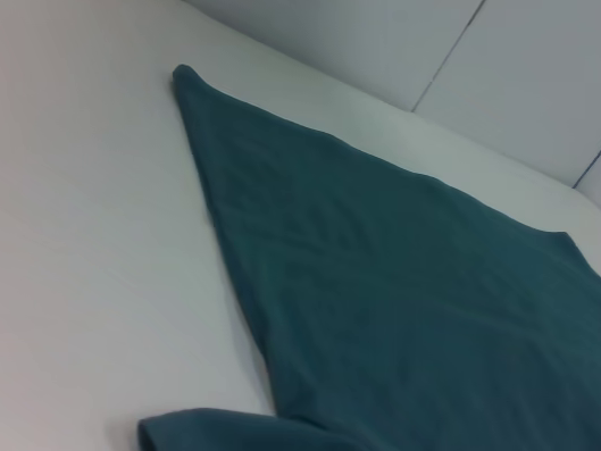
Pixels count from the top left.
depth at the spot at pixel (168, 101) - 22.8 inches
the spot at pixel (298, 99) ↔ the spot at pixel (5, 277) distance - 21.9 inches
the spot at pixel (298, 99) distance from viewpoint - 31.9 inches
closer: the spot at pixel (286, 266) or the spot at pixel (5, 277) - The spot at pixel (5, 277)
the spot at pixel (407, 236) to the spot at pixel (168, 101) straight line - 9.2 inches
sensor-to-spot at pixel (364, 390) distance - 14.3 inches
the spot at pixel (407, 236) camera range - 23.4 inches
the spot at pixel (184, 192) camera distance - 17.8 inches
